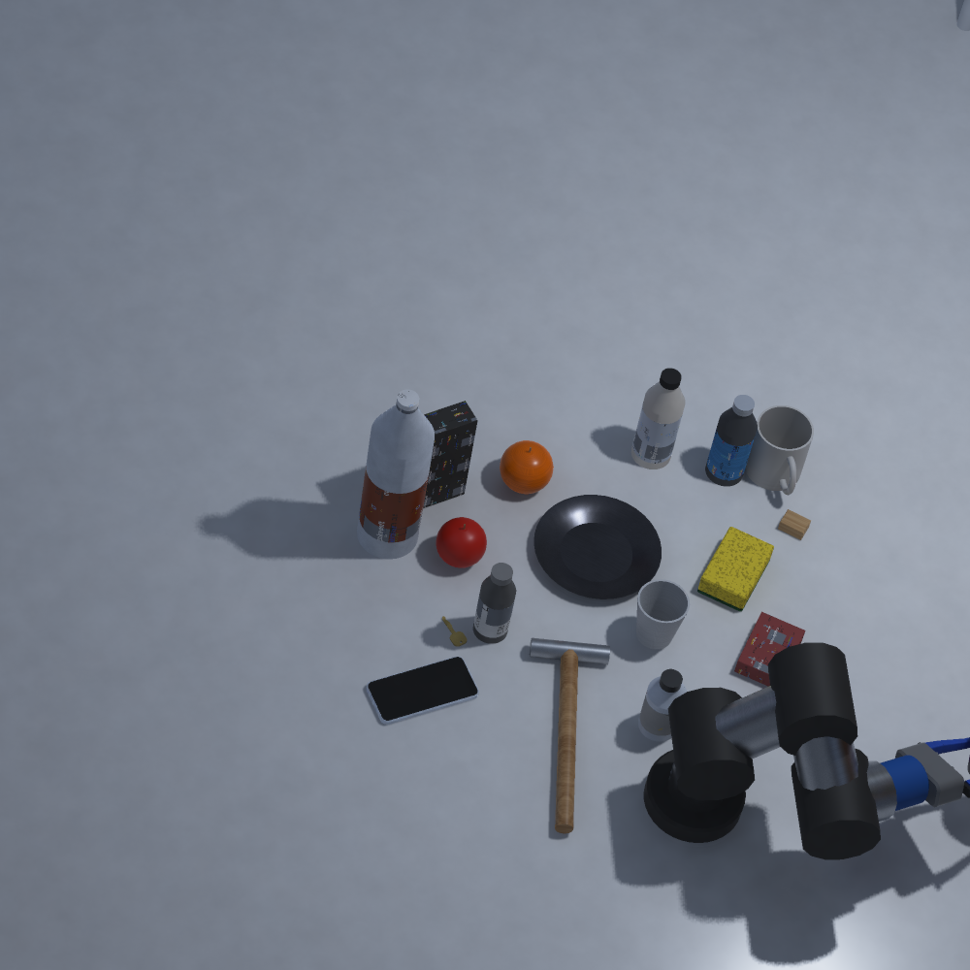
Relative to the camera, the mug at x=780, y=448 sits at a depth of four hundred thirty-three centimetres.
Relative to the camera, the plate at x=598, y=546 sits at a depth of four hundred thirty-one centimetres.
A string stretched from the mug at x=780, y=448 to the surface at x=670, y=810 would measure sixty-one centimetres.
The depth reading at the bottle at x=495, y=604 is four hundred eleven centimetres.
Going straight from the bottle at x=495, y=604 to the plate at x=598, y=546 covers twenty-six centimetres.
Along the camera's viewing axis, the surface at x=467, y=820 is four hundred one centimetres out.
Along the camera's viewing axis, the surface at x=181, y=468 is four hundred thirty-one centimetres out.
